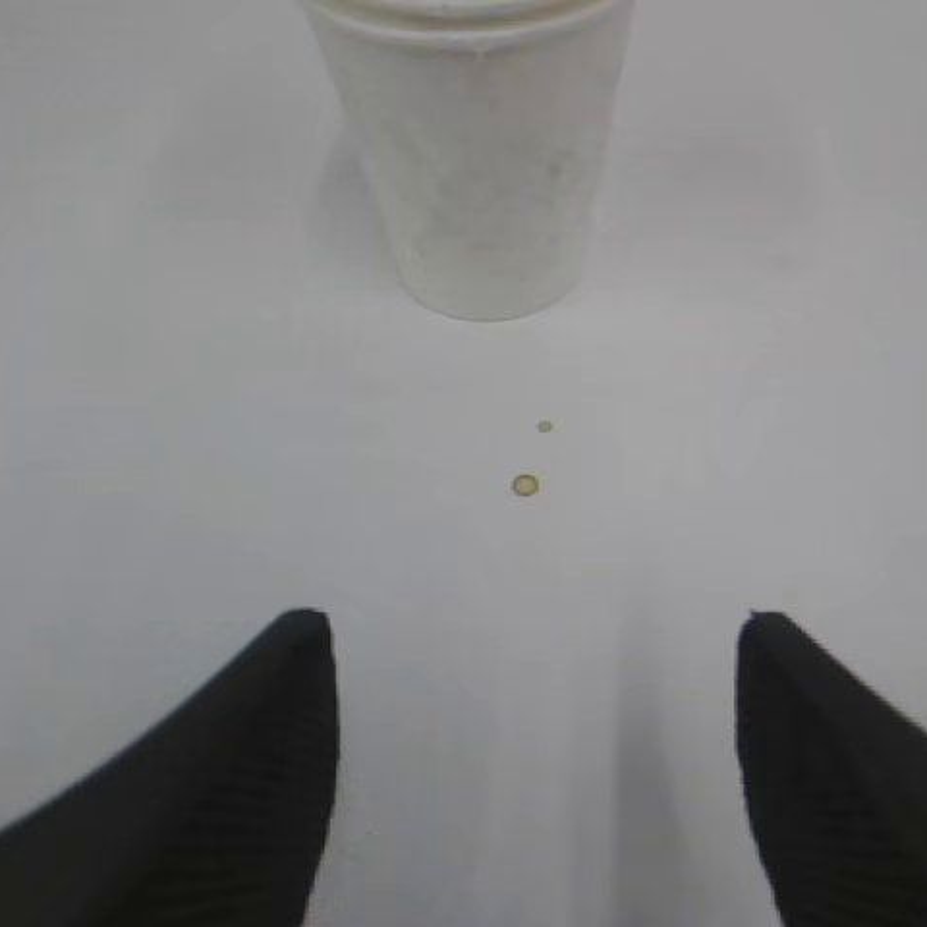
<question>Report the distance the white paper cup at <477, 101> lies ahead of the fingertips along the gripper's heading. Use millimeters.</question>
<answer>102</answer>
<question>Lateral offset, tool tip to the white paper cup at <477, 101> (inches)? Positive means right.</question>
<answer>-0.5</answer>
